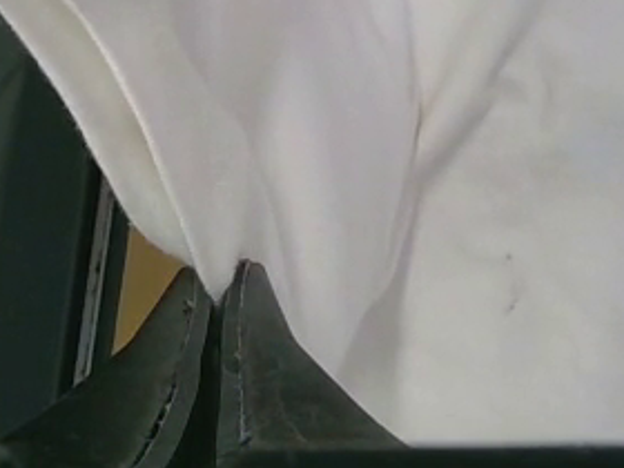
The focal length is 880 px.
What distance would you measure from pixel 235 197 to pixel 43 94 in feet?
0.750

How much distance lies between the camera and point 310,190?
0.207 m

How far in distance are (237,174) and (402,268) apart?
0.466 ft

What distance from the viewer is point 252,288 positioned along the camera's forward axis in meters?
0.128

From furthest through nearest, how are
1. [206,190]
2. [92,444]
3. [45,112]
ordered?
[45,112], [206,190], [92,444]

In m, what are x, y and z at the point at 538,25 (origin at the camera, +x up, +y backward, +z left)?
(0.063, -0.267, -0.068)

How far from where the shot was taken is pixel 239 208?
144 mm

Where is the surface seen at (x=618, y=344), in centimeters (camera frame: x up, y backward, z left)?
(-3.1, -25.5, -8.6)

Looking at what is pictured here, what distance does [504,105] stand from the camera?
271mm

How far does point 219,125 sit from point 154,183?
0.084 feet

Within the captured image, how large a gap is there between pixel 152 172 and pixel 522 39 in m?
0.178

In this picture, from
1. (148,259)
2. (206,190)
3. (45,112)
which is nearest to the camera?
(206,190)

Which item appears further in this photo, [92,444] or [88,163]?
[88,163]

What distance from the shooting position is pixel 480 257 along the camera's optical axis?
0.891 feet

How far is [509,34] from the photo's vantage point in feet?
0.889

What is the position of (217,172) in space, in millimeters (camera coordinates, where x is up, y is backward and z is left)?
(10, -140, 15)

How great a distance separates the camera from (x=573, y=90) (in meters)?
0.263

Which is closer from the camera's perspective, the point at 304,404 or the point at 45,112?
the point at 304,404

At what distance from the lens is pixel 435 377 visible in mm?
275

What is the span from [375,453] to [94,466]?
41 millimetres

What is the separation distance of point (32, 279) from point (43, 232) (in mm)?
19

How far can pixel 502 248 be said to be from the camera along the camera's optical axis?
26.9 cm
